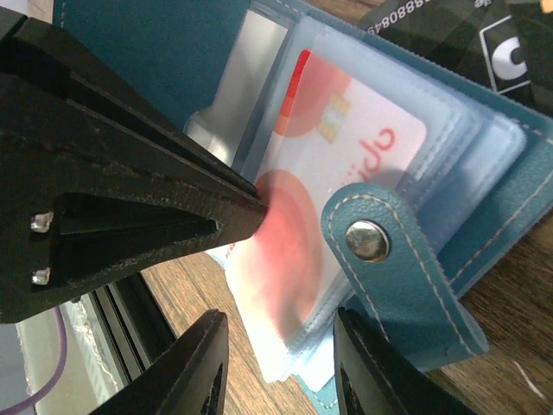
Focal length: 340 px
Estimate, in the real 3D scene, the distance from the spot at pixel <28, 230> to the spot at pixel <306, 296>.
They're about 7 cm apart.
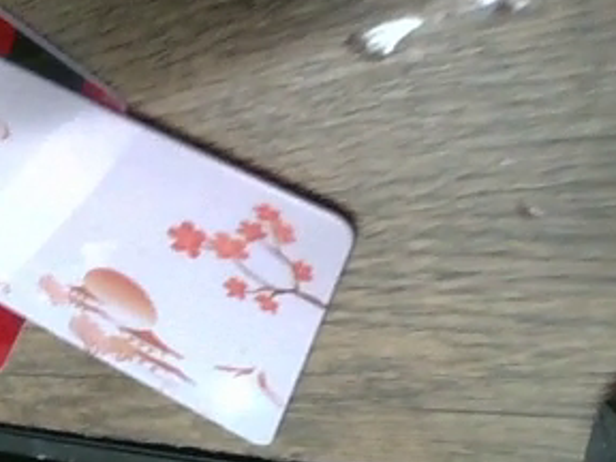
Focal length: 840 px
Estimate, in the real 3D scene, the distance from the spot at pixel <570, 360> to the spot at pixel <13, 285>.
They're about 9 cm apart.
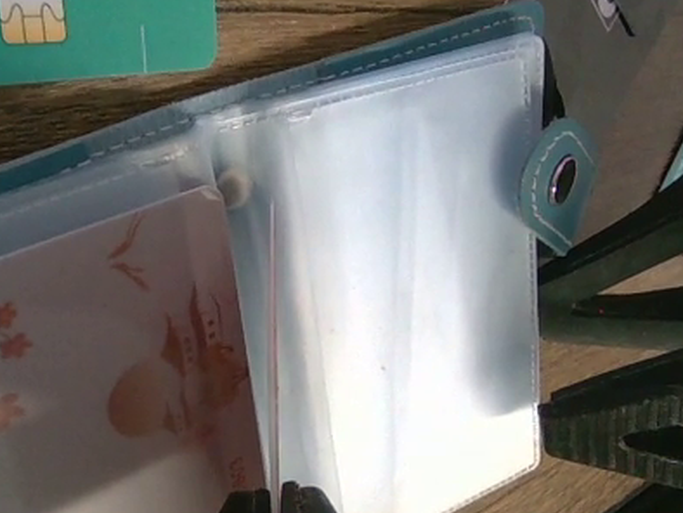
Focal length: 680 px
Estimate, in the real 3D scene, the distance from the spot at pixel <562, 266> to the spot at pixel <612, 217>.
They're about 5 cm apart.
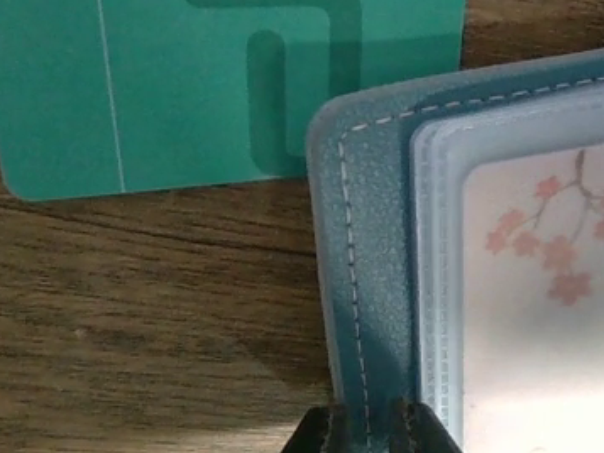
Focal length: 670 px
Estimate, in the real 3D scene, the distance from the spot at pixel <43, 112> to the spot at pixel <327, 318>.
They're about 4 cm apart.
